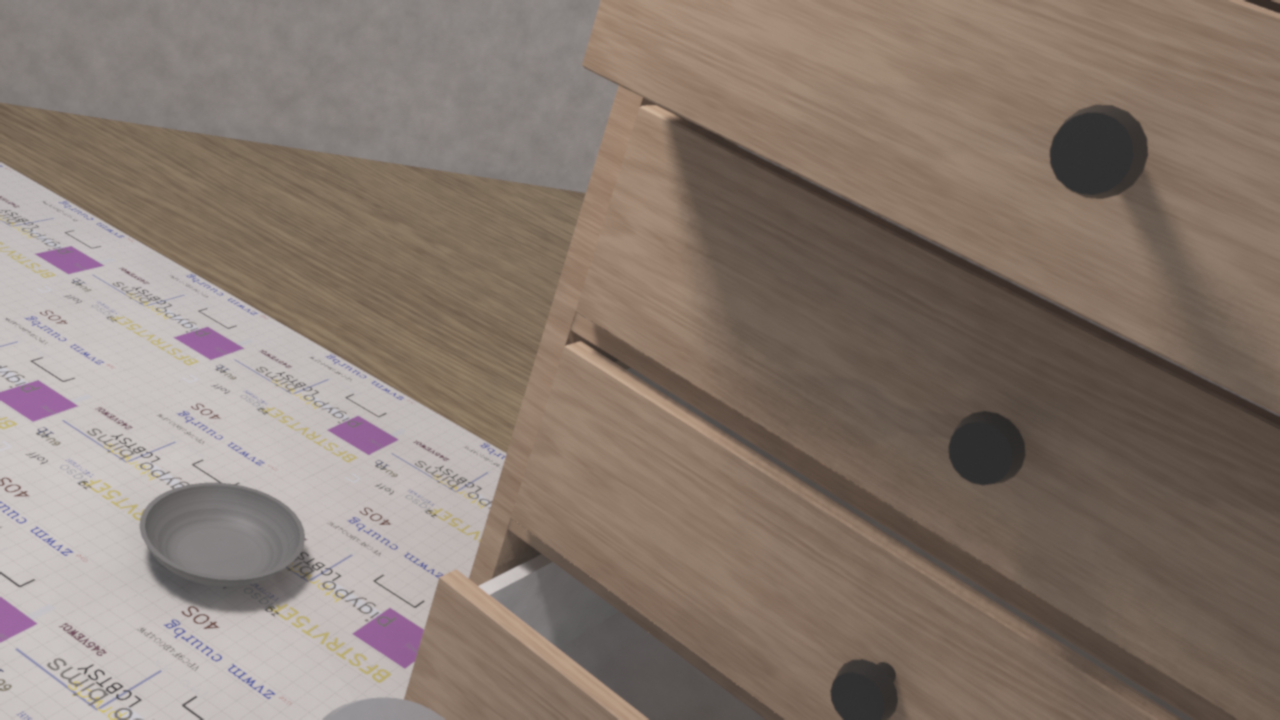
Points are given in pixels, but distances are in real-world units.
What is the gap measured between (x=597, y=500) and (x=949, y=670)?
0.183 m

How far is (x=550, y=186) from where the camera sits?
11.790 feet

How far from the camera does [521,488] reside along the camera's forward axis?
62.3 centimetres

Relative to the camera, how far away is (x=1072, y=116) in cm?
36.3

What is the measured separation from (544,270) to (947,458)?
258.1cm

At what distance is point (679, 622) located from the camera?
0.582m

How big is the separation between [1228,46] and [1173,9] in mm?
19

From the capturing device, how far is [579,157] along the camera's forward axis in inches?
140.98

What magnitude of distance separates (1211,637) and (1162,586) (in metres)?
0.024

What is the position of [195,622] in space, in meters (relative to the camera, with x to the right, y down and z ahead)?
(-0.250, 0.148, 0.693)

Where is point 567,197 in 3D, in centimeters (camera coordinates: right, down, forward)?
(-21.0, -47.0, 356.3)

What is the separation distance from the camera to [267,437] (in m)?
0.874

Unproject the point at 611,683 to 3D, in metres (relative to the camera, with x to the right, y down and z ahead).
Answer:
(-0.017, 0.191, 0.728)

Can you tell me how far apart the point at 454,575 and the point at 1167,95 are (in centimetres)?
39.1

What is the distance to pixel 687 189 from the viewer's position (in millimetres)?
533

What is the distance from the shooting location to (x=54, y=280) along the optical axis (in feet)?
3.197

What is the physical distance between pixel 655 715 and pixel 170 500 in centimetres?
32.1

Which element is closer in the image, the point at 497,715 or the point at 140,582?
the point at 497,715

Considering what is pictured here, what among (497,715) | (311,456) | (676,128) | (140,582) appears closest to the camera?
(676,128)

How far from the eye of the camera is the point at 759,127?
45.1cm

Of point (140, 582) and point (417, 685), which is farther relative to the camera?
point (140, 582)

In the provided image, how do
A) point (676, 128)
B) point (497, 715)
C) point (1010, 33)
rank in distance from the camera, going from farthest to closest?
1. point (497, 715)
2. point (676, 128)
3. point (1010, 33)
